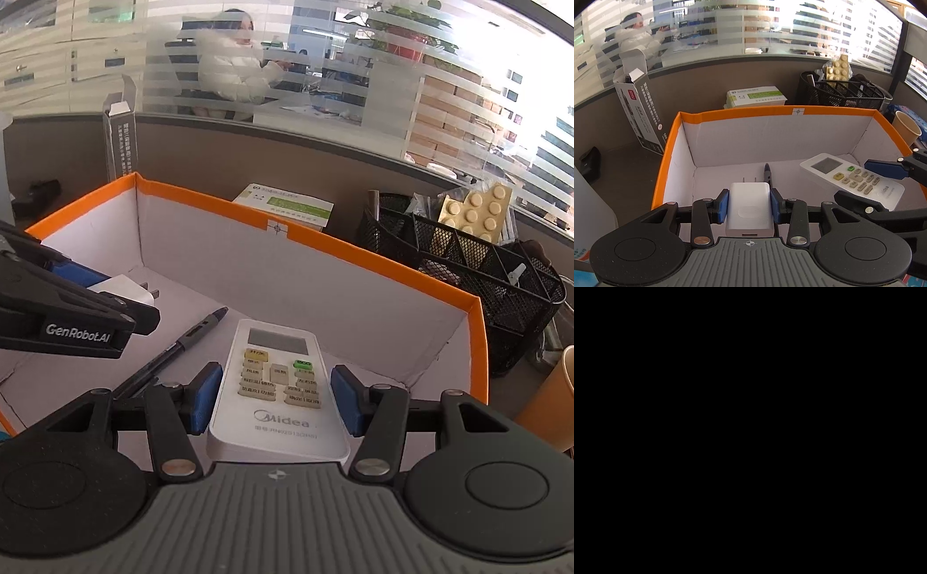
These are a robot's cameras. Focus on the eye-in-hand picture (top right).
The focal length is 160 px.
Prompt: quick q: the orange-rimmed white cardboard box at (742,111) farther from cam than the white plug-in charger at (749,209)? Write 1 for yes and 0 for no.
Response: 1

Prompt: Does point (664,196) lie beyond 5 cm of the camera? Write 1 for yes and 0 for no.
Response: 1

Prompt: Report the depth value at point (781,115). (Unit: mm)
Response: 189 mm

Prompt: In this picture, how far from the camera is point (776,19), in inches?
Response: 8.1 in

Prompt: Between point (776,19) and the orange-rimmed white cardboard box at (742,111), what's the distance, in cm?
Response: 18.7 cm

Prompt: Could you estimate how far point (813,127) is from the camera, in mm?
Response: 209 mm

